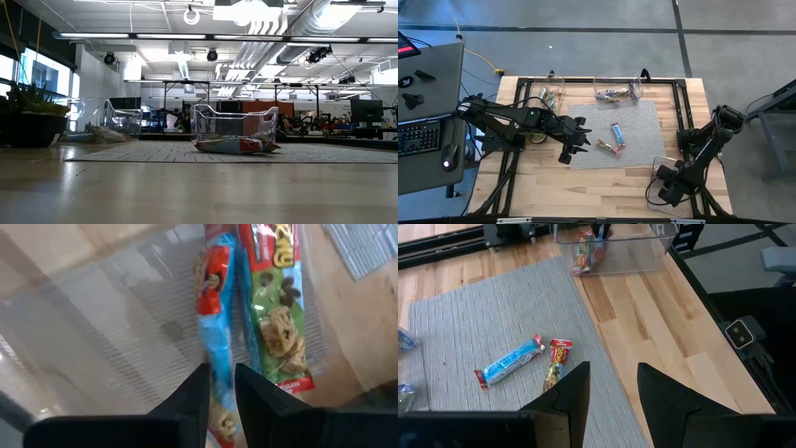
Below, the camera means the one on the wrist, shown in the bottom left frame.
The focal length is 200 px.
What's the left-right, up-down, front-back correction to get the jaws on the bar at 214,323? No need to be exact. 0 cm left, 3 cm up and 1 cm back in the gripper frame.
